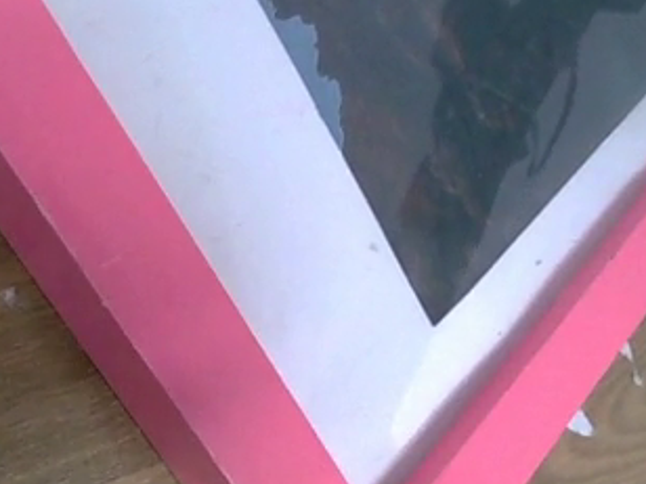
The distance between the lens and point [210, 319] is 14 centimeters.
The camera's distance to point [351, 137] comes out to 19 centimeters.
A straight line from point [210, 319] to point [470, 120] would be 10 centimeters long.
Relative to the camera, point [225, 183] sits at a depth of 16 centimeters.
